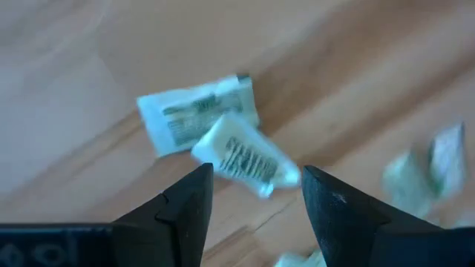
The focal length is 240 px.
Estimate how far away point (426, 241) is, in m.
0.046
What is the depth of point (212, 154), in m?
0.134
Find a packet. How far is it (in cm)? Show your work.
Position in the image: (180, 111)
Endpoints: (146, 127), (254, 102)
Span in pixels = √((254 - 146)² + (127 - 102)²) = 111 px
Physical span ≈ 6.2 cm
Distance from the camera = focal length × physical span / span in pixels = 240 × 6.2 / 111 = 13.4 cm
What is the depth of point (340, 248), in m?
0.077
